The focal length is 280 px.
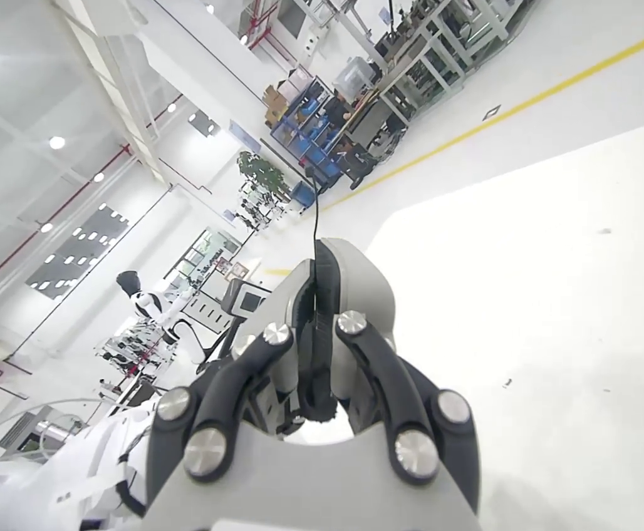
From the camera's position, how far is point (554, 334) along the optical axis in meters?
0.30

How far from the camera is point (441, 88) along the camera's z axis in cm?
349.6

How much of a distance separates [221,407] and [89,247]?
7.99 m

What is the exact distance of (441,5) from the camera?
9.391 feet

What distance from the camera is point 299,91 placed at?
169.62 inches

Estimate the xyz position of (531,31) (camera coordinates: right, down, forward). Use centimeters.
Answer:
(199.3, -223.5, 262.8)

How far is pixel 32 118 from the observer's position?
14.480 feet

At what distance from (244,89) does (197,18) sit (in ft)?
3.95

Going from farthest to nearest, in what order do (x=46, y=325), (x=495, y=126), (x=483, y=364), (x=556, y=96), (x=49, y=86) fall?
1. (x=46, y=325)
2. (x=49, y=86)
3. (x=495, y=126)
4. (x=556, y=96)
5. (x=483, y=364)

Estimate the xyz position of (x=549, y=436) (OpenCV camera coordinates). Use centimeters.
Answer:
(19.8, 14.8, 25.5)

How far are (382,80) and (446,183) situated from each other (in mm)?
2352

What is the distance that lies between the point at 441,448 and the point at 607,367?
291mm

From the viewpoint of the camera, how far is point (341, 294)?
98 millimetres

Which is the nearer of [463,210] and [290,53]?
[463,210]

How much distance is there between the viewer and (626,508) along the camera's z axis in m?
0.20

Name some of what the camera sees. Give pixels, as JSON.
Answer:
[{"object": "thin black zip tie", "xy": [315, 215]}]

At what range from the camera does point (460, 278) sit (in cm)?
45.0

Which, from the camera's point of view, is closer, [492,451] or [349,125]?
[492,451]
